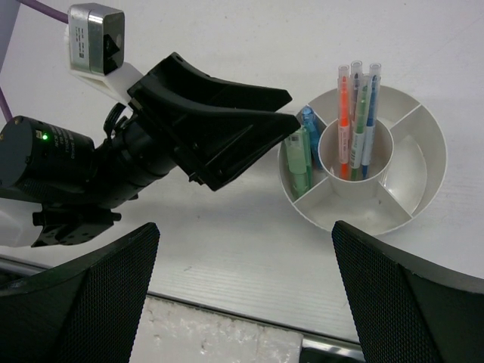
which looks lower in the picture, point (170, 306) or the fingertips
Point (170, 306).

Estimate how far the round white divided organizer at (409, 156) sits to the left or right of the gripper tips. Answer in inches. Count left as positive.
-6.6

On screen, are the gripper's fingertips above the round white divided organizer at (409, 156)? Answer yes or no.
No.

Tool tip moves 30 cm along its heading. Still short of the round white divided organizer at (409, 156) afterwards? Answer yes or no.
No.

